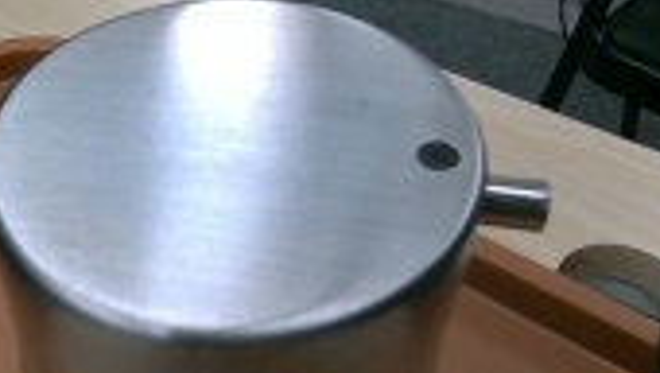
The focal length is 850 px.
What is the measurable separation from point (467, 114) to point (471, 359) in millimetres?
117

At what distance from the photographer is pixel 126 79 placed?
90 millimetres

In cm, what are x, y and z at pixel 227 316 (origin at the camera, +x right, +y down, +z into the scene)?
(-0.9, 1.1, 6.9)

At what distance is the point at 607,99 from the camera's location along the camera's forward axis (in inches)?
57.91

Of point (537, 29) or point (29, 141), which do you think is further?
point (537, 29)

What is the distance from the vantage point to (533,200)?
0.09 meters

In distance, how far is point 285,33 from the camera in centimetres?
9.9

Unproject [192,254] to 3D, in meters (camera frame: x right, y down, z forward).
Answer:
(-0.012, 0.006, 0.074)

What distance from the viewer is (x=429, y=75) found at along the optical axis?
9.4 centimetres

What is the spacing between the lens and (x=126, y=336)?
0.07m

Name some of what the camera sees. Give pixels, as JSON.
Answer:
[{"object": "glass jar", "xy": [219, 363]}]

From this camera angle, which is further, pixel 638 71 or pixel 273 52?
pixel 638 71

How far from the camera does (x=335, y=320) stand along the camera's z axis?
71mm

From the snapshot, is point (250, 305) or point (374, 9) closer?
point (250, 305)

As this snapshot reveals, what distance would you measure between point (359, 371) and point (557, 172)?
0.32 metres

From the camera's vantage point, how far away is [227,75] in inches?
3.63

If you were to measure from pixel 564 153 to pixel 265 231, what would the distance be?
331 mm

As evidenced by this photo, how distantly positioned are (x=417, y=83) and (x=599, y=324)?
0.403ft
